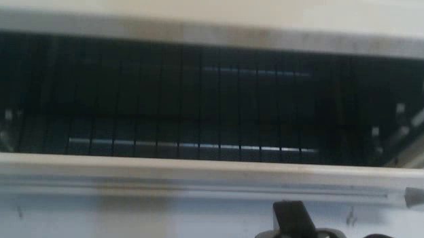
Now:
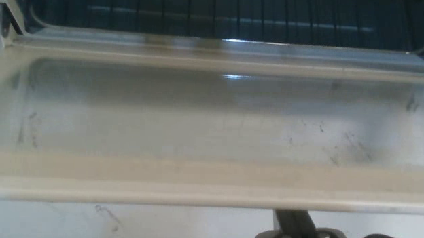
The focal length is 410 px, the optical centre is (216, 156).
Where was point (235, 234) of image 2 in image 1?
out of view
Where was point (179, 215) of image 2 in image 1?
out of view
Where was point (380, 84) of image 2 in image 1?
[318, 199]
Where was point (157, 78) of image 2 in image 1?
[128, 201]
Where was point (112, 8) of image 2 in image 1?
[91, 139]
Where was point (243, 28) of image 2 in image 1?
[203, 152]
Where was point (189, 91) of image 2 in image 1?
[156, 211]
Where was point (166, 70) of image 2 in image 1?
[136, 192]
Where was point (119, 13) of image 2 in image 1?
[96, 144]
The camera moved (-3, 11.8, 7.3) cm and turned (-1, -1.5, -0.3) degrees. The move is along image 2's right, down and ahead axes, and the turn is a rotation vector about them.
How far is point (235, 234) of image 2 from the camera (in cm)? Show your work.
In image 1: out of view, so can't triangulate
Estimated depth ≈ 36.2 cm
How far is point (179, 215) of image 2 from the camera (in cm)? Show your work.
In image 1: out of view, so can't triangulate
Estimated depth ≈ 36.1 cm
